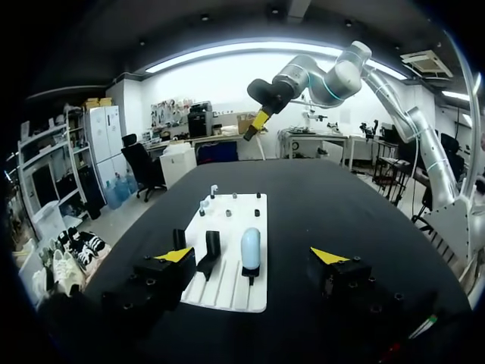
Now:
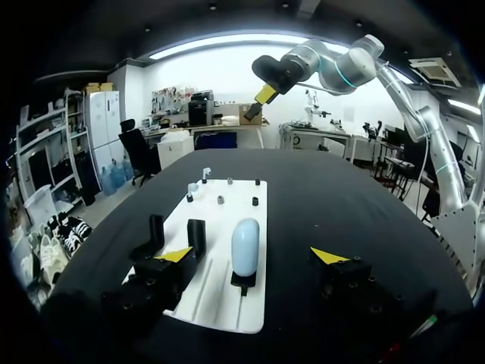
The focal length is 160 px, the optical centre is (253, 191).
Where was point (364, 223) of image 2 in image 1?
[350, 225]
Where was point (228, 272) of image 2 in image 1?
[239, 269]
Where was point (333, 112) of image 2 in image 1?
[329, 115]
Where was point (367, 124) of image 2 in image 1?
[363, 124]
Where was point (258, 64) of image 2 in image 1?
[253, 88]
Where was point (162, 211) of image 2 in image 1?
[180, 225]
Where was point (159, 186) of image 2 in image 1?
[172, 202]
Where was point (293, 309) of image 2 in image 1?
[288, 294]
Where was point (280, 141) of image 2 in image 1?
[279, 147]
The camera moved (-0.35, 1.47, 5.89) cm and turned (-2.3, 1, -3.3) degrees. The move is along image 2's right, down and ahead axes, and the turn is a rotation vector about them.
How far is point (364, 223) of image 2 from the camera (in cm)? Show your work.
Match in image 1: (350, 225)
Lens distortion: too large to triangulate
Depth: about 22.8 cm
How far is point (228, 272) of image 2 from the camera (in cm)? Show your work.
Match in image 1: (239, 269)
Lens distortion: too large to triangulate
Depth: about 15.3 cm
